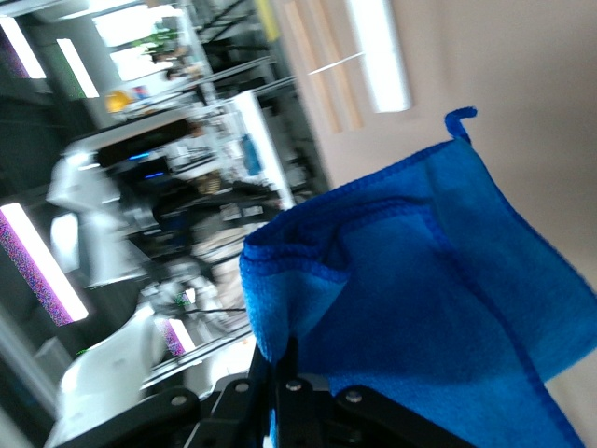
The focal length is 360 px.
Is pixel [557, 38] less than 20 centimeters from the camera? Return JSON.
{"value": false}
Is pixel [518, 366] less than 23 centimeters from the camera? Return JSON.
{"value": true}
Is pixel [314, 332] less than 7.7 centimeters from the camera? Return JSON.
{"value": false}
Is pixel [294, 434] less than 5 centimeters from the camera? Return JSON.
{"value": false}
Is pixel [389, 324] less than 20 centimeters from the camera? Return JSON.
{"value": true}
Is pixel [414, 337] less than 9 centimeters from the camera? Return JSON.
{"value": false}
